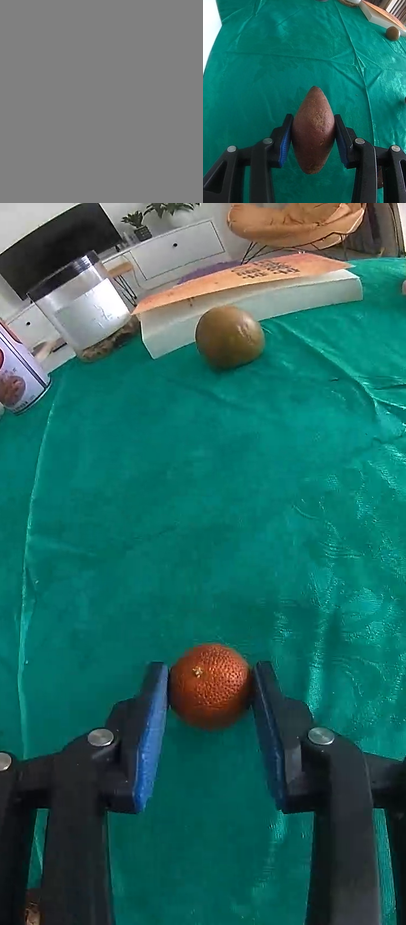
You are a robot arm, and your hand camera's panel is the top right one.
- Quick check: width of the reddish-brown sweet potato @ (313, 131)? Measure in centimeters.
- Best guess: 3.7 cm.
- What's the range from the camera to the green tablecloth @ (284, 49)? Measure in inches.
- Around 8.0 in.
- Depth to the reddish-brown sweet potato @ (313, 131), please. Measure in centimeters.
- Close to 9.3 cm.
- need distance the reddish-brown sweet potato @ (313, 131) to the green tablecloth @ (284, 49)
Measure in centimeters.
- It comes to 15.7 cm.
